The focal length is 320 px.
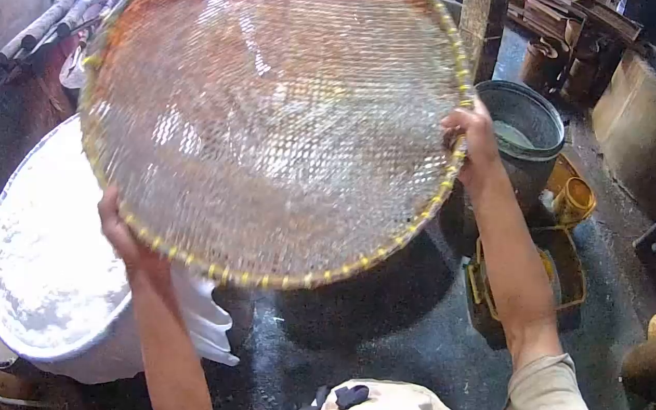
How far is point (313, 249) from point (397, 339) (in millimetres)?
1166

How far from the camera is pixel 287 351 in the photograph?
1327mm

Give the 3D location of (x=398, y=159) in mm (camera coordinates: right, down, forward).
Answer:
(94, -60, 417)

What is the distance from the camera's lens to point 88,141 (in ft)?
1.048

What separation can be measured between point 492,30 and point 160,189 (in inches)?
48.21

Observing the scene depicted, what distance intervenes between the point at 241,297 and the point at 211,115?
45.60 inches

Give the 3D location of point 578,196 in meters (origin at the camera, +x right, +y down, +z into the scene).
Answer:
(1.225, -0.010, 1.216)

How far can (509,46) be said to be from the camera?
2.718 m

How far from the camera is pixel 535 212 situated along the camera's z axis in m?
1.308

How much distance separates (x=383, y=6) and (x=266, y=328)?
1352mm

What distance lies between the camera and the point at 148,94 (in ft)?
1.353

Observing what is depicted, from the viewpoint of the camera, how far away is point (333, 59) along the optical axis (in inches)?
18.58

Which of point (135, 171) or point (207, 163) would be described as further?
point (207, 163)

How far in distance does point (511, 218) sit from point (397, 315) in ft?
3.872

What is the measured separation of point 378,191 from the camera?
1.344 ft

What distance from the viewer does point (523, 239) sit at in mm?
338

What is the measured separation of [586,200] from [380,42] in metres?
1.433

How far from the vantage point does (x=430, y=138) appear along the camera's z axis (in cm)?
40.2

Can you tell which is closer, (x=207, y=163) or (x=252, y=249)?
(x=252, y=249)

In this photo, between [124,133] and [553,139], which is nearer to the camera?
[124,133]

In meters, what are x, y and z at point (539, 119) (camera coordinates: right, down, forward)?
(0.931, -0.350, 1.141)
